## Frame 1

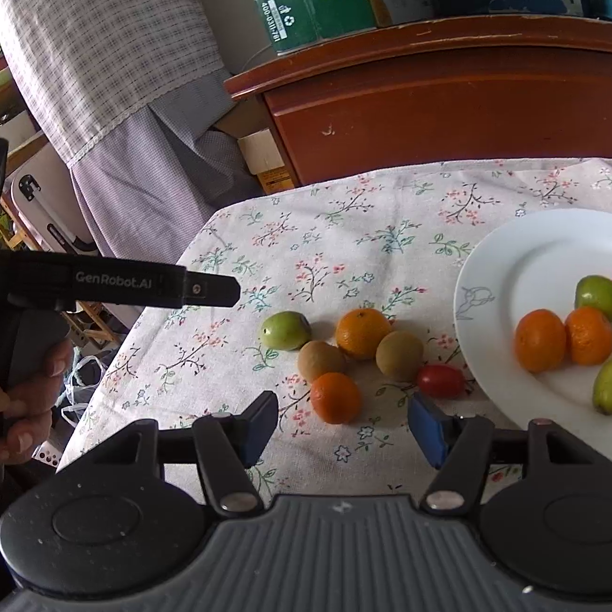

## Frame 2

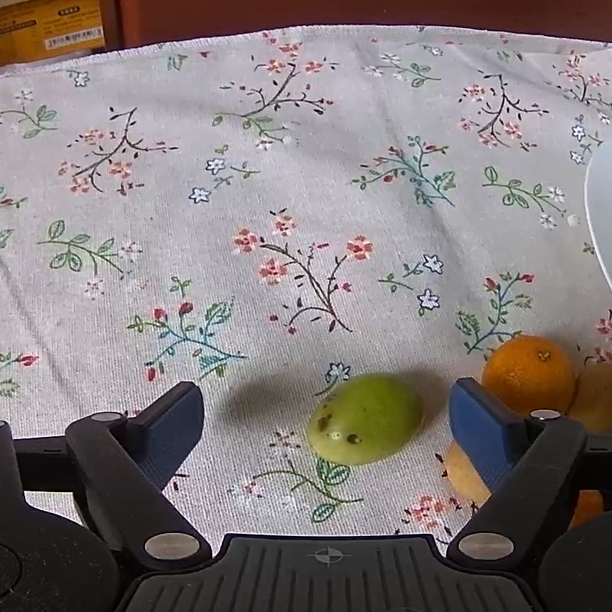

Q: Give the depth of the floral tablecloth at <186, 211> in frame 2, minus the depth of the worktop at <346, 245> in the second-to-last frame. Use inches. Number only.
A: -3.6
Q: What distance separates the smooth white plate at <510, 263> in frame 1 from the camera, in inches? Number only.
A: 8.9
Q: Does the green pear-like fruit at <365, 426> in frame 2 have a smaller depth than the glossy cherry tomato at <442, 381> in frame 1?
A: Yes
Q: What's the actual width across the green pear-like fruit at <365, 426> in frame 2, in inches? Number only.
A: 1.1
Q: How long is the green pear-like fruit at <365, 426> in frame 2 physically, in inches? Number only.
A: 1.5
